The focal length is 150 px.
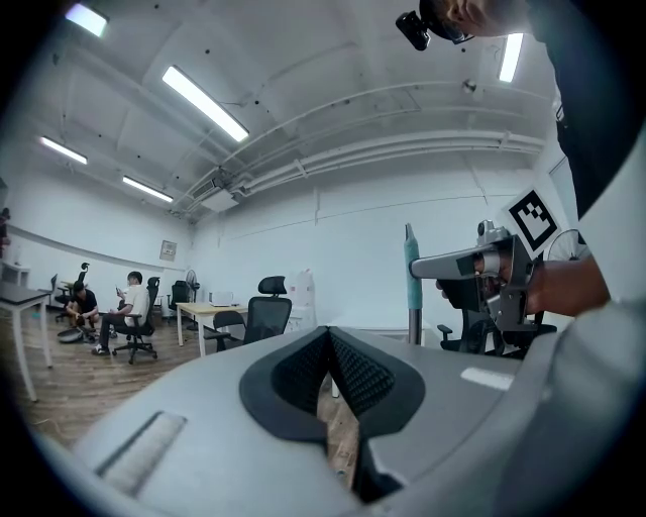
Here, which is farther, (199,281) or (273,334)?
(199,281)

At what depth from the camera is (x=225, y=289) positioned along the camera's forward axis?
274.8 cm

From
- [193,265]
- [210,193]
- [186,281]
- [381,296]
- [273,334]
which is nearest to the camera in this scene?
[273,334]

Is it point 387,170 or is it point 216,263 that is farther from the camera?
point 216,263

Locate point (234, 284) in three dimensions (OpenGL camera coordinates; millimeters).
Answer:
(-1740, -528, -2666)

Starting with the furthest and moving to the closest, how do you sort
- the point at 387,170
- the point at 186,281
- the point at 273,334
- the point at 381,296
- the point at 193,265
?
the point at 193,265 > the point at 186,281 > the point at 387,170 > the point at 381,296 > the point at 273,334

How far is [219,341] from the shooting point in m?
1.035

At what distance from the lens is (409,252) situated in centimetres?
18.7

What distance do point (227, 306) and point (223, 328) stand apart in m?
0.909

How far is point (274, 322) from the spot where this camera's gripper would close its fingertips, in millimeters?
1277

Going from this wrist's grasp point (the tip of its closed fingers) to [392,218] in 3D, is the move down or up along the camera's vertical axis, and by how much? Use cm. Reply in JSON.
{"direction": "up", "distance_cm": 55.0}

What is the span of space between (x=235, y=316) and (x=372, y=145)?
268.1 cm

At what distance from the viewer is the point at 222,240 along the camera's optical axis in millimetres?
3079

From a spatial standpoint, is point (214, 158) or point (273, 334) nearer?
point (273, 334)

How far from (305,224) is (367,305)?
4.824ft

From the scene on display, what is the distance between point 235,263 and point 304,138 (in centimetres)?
252.1

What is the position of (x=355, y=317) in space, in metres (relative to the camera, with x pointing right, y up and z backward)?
(0.338, -0.669, -1.596)

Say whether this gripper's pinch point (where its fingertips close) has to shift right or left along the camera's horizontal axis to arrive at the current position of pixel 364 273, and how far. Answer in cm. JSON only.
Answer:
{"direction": "right", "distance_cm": 48.7}

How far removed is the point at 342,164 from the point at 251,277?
2.319m

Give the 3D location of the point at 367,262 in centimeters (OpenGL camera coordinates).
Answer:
(53.6, -6.5, -186.8)

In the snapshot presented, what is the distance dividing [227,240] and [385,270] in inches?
124.00

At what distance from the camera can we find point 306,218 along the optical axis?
2.331m

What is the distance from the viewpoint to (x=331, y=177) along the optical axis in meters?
2.335

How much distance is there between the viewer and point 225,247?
2.982 meters

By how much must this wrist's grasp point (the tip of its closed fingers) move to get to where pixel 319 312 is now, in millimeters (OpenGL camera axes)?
(-83, -693, -1862)

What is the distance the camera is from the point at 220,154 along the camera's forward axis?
2.122 metres

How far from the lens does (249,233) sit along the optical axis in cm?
275.2
